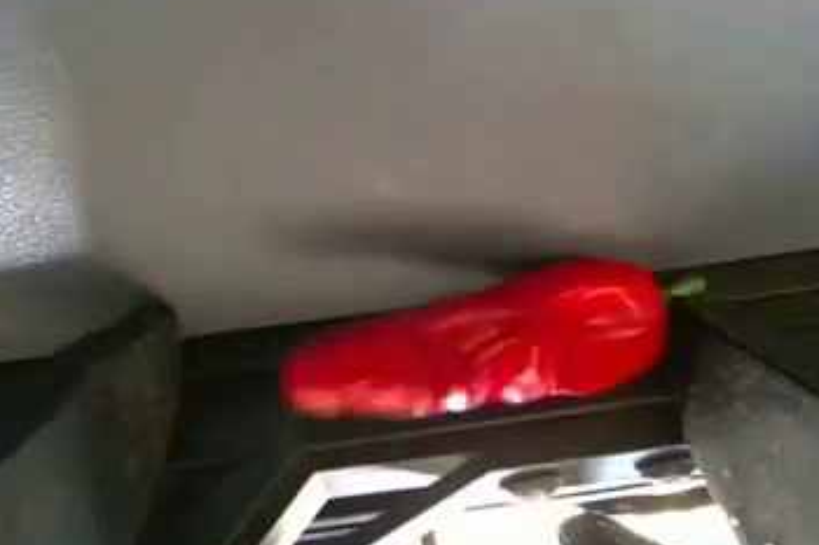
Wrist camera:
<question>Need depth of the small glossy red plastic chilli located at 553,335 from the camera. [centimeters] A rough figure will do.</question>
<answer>Approximately 10 centimeters.</answer>
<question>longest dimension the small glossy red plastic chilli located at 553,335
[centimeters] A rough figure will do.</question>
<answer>Approximately 5 centimeters.</answer>
